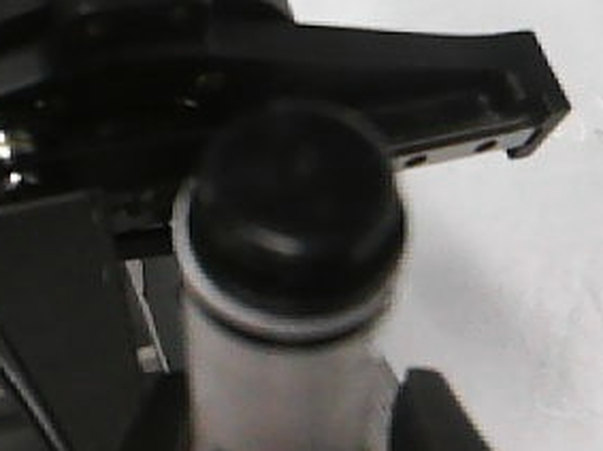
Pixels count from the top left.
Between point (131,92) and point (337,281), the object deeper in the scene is point (131,92).
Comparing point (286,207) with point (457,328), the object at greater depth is point (457,328).
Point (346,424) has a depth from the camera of 3 inches.
